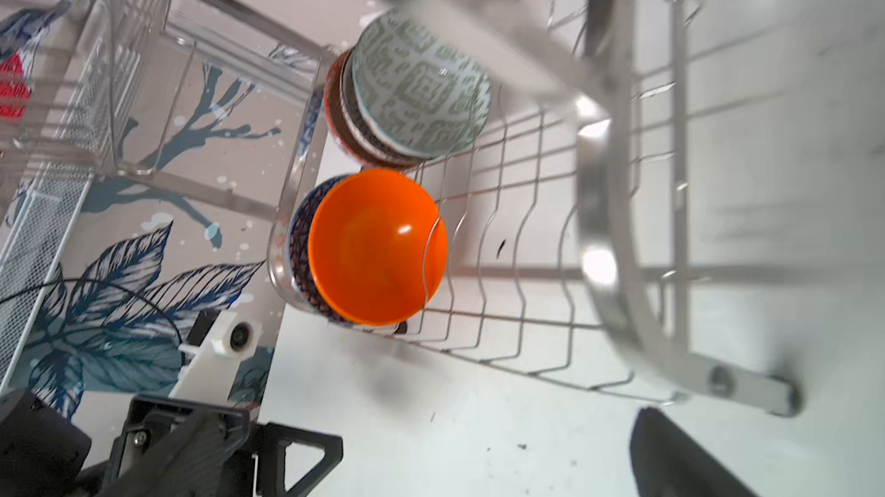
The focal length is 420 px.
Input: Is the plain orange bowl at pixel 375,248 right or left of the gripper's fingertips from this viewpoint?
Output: Left.
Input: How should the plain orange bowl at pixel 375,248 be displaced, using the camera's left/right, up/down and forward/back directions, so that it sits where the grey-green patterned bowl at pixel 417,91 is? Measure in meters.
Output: Right by 0.034 m, then up by 0.129 m, then forward by 0.034 m.
